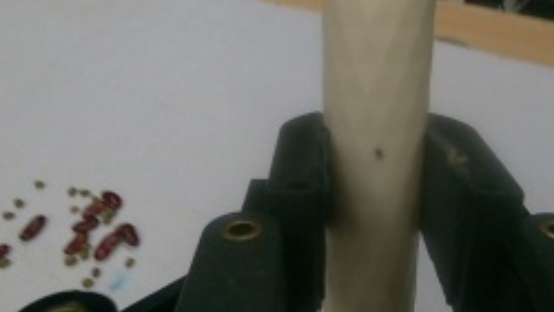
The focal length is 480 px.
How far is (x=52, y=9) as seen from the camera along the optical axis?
47.0cm

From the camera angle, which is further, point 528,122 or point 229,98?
point 229,98

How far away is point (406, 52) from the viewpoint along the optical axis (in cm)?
8.4

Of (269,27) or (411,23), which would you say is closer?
(411,23)

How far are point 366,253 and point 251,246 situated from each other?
0.04m

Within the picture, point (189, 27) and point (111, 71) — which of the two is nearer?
point (111, 71)

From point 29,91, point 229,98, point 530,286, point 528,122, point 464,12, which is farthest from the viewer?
point 464,12

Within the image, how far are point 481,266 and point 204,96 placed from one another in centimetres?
29.6

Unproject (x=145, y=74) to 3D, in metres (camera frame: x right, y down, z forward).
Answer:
(-0.099, -0.063, 0.381)

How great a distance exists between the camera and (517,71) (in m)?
0.33

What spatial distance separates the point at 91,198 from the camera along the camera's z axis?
29.8 centimetres

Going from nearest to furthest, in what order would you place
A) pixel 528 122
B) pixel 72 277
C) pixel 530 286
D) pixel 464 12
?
1. pixel 530 286
2. pixel 72 277
3. pixel 528 122
4. pixel 464 12

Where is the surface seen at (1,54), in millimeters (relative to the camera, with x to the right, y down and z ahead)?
(-227, -85, 426)

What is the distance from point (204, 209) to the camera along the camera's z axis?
0.28m

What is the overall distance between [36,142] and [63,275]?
116 millimetres

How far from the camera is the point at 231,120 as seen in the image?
1.089ft

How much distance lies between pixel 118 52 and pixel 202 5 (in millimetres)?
89

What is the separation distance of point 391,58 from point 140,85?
1.031 feet

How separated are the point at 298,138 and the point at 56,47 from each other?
0.39 meters

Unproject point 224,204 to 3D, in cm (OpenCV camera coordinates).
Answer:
(-2.9, 2.8, 28.2)

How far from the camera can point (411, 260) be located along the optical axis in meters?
0.10

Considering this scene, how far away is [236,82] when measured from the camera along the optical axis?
0.36 metres

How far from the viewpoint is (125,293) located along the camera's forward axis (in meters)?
0.25
